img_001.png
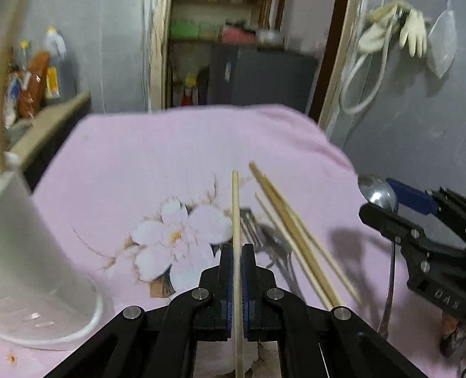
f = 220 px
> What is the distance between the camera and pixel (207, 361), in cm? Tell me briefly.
About 11.1 cm.
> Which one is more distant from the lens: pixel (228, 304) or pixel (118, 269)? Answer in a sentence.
Pixel (118, 269) is more distant.
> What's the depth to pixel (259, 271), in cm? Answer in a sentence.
That's 9.3 cm.
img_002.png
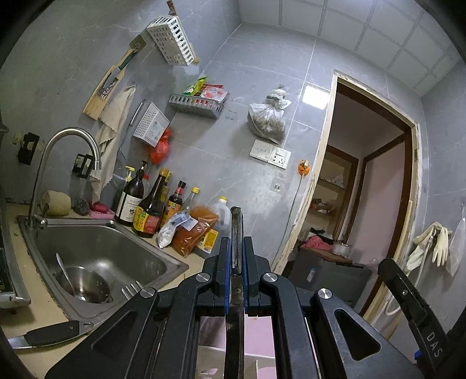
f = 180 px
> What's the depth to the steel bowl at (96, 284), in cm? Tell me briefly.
34.3 cm or so.
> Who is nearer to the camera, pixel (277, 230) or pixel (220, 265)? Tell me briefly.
Should be pixel (220, 265).
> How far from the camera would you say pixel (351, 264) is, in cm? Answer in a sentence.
Pixel (351, 264) sits about 102.3 cm away.
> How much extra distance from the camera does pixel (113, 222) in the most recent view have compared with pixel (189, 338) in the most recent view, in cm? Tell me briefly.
51.0 cm, approximately.
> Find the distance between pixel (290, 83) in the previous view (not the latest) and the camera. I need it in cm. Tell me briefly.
Approximately 109.3 cm.
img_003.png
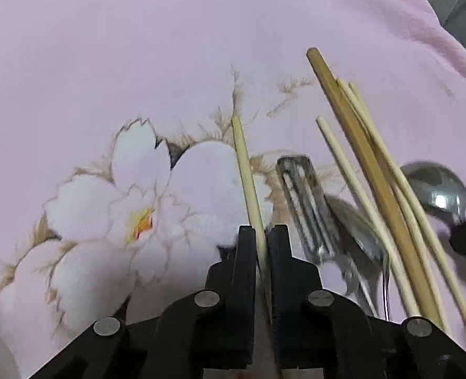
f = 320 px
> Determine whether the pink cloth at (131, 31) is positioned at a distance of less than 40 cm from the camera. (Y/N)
Y
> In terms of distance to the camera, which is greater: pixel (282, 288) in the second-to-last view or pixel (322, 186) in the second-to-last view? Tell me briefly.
pixel (322, 186) in the second-to-last view
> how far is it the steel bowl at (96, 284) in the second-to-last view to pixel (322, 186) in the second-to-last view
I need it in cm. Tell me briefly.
Roughly 228.0 cm.
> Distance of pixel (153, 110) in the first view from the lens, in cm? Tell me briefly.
Estimated at 68.1 cm.
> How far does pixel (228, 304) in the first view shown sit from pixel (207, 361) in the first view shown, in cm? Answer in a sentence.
The distance is about 8.0 cm.
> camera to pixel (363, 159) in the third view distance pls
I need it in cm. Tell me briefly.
Maybe 15.8 cm.
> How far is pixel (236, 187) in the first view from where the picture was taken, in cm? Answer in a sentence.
The camera is 15.6 cm from pixel (236, 187) in the first view.
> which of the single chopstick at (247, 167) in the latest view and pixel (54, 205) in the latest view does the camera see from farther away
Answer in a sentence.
That's the single chopstick at (247, 167) in the latest view.
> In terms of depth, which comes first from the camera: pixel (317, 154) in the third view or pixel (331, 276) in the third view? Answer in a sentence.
Pixel (331, 276) in the third view is closest.
